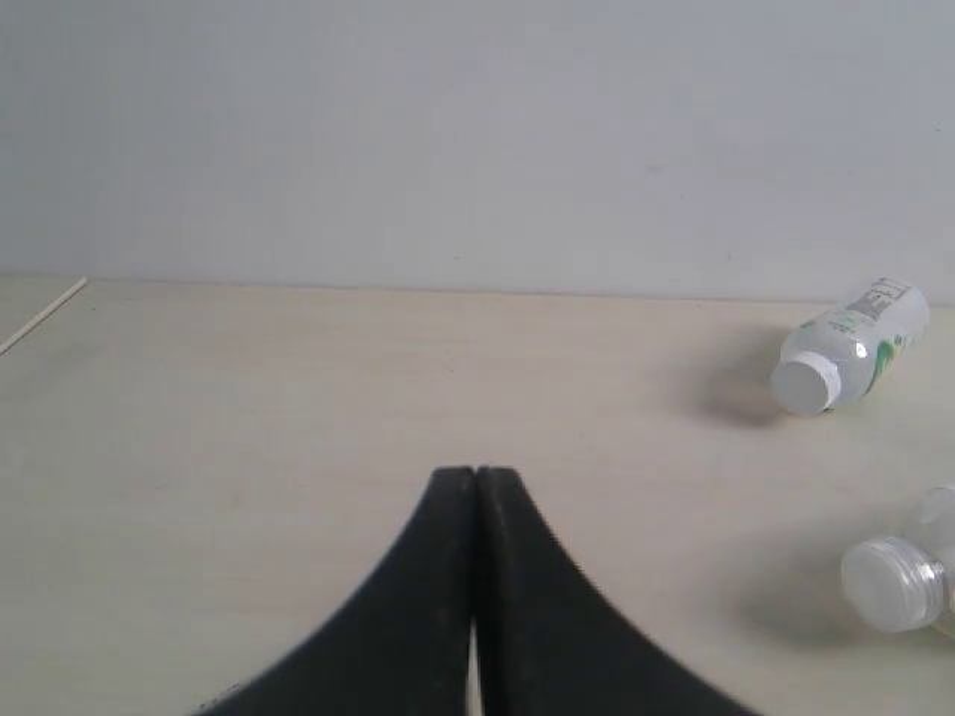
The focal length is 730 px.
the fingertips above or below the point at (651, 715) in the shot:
above
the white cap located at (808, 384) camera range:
19.3 inches
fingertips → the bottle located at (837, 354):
17.7 inches
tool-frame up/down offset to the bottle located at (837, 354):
4.8 inches down
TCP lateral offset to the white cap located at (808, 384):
8.6 inches right
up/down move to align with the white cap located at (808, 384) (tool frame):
5.4 inches down
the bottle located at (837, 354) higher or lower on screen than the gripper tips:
higher
